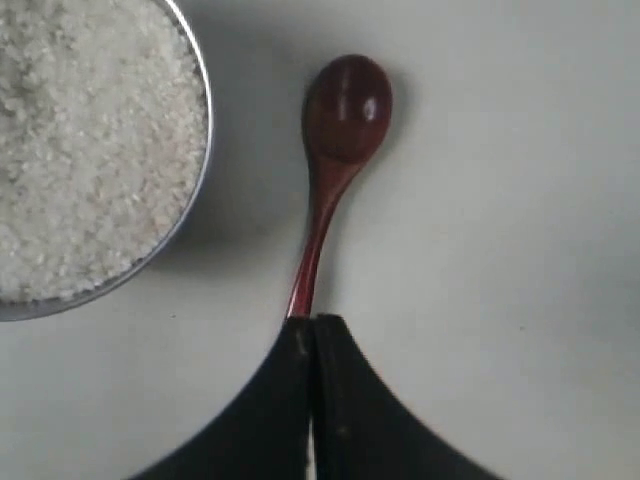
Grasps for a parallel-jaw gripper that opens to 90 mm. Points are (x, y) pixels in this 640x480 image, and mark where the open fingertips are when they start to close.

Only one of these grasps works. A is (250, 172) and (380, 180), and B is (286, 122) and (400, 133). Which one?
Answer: B

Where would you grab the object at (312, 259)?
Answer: [[278, 122], [406, 139]]

